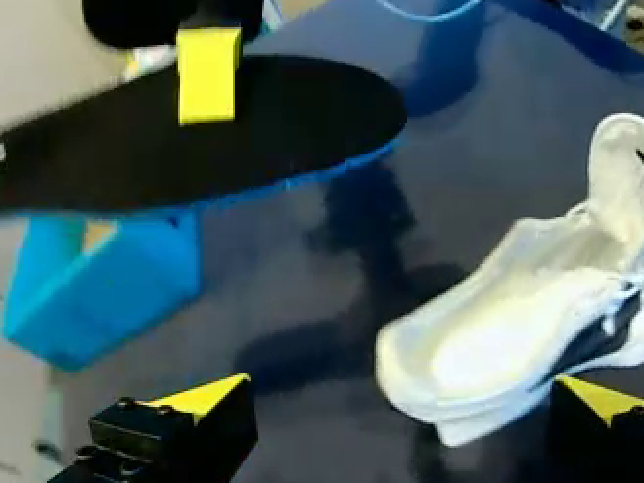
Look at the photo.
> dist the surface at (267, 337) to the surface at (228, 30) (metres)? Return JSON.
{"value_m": 0.32}
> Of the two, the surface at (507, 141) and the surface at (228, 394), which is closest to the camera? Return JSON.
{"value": "surface at (228, 394)"}
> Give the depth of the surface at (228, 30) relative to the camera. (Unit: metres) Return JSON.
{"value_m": 0.15}
